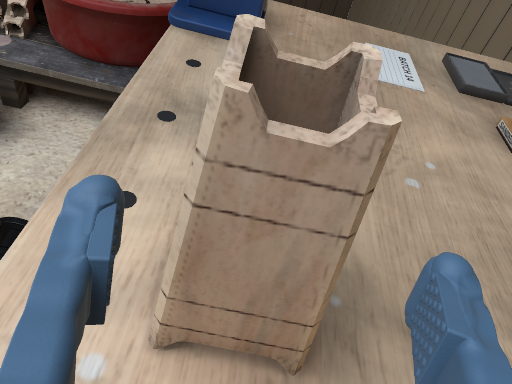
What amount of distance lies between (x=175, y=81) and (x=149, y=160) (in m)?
0.139

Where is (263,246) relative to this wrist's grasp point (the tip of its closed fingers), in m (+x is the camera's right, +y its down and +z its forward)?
(-0.002, 0.004, 0.031)

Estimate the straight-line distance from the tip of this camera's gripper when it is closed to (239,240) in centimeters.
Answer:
3.3

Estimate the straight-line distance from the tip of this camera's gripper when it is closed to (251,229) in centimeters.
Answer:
2.7

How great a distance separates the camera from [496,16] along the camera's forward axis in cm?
88.0

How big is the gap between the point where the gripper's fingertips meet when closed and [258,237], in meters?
0.029

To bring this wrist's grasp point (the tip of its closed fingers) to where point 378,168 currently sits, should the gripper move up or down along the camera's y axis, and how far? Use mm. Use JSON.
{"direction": "up", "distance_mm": 28}

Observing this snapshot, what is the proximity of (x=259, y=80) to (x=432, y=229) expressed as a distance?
0.808 ft

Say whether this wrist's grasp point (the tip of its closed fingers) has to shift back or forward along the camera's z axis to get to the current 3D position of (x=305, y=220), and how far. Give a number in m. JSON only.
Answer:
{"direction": "forward", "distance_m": 0.020}

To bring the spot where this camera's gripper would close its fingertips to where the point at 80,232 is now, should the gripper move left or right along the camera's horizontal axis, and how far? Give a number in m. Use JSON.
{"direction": "left", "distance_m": 0.051}

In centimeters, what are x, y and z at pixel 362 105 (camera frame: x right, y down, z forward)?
(4.3, -3.5, 15.8)

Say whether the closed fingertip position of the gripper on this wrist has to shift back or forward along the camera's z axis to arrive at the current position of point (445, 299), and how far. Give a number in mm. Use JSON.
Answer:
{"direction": "back", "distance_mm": 24}

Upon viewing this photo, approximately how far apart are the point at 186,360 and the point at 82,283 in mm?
160

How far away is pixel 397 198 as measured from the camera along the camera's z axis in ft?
1.220

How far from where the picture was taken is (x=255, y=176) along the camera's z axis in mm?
143

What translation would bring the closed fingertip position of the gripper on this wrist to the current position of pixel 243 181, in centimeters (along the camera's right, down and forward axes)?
(-1.0, -2.4, 1.1)

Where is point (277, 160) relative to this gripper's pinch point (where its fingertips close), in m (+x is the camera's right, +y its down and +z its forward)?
(0.002, -0.031, 0.004)

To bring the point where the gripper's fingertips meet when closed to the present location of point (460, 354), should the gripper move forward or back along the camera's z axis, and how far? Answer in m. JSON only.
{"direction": "back", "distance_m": 0.038}

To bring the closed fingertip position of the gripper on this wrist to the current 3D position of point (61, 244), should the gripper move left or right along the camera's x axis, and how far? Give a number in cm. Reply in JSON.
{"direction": "left", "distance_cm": 5.4}

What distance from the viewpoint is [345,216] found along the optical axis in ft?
0.497
